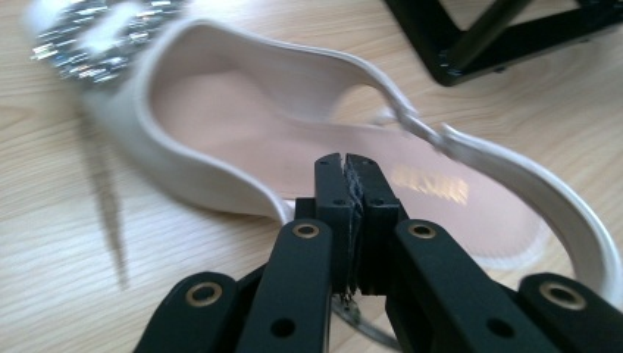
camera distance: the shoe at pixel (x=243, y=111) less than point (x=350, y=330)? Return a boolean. false
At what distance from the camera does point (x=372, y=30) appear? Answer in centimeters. Somewhere near 22.9 cm.
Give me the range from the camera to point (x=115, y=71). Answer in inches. Around 5.5 in.
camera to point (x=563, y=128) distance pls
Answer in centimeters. About 25.1 cm.
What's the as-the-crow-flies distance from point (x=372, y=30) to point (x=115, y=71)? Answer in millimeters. approx 169 mm
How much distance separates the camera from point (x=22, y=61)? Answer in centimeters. Approximately 15.4 cm.
